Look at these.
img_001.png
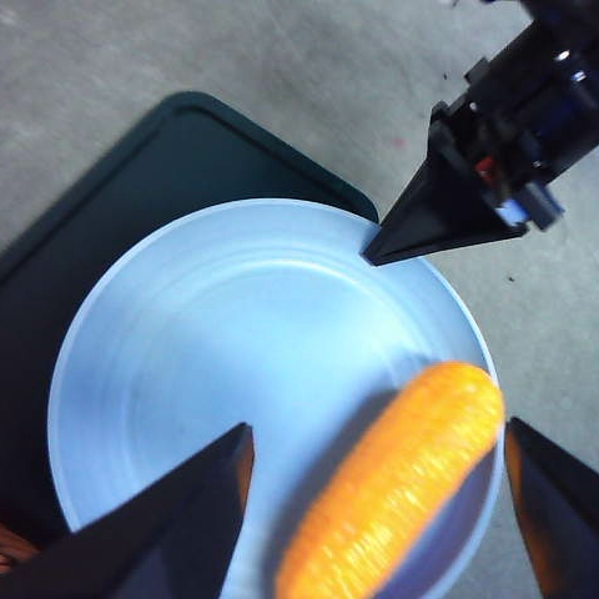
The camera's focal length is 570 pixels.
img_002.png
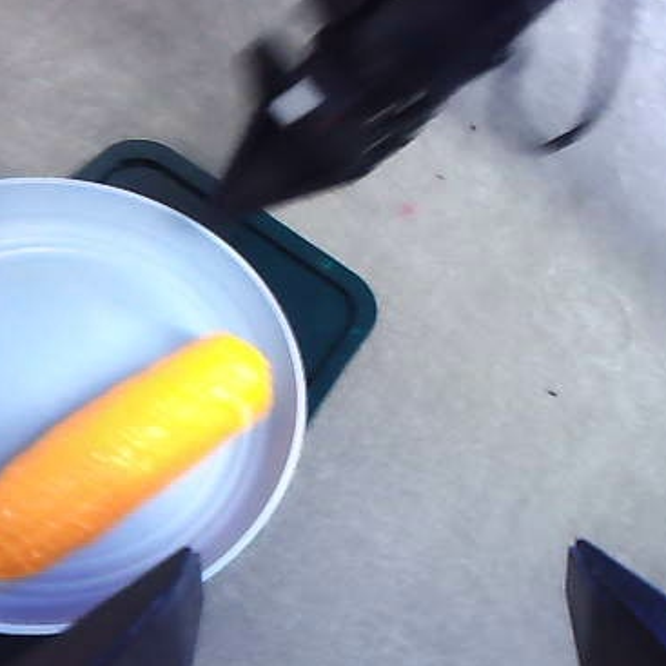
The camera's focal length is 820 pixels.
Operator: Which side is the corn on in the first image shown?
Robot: right
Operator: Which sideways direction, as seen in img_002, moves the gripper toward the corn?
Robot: left
